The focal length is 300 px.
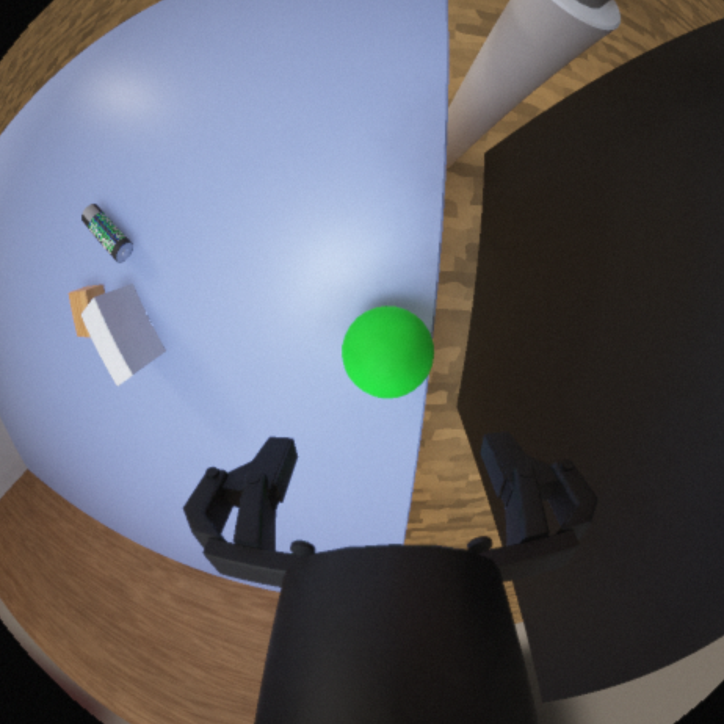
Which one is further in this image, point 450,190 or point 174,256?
point 450,190

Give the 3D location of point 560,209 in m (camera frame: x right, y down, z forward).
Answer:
(0.326, -0.251, 0.368)

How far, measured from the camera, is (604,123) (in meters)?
0.204

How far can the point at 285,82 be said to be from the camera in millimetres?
134

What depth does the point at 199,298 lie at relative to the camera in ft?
0.678

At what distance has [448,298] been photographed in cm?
91.1

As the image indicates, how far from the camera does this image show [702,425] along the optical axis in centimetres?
13.0

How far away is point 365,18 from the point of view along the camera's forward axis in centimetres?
10.5

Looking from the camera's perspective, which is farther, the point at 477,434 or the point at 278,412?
the point at 477,434

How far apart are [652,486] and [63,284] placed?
26.82 inches

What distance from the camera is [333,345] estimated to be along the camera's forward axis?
8.42 inches

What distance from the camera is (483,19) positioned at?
44.6cm

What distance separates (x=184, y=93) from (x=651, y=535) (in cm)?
59.3

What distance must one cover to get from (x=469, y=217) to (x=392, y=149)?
775 millimetres

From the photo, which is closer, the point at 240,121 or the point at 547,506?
the point at 240,121

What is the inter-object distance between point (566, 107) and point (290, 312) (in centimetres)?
54.0

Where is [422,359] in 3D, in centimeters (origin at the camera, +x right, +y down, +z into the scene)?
(3.3, -0.1, 15.9)

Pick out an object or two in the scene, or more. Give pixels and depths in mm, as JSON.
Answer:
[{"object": "ball", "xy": [387, 351], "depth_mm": 153}, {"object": "battery", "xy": [107, 232], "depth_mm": 169}, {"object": "block", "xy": [123, 333], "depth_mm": 186}]
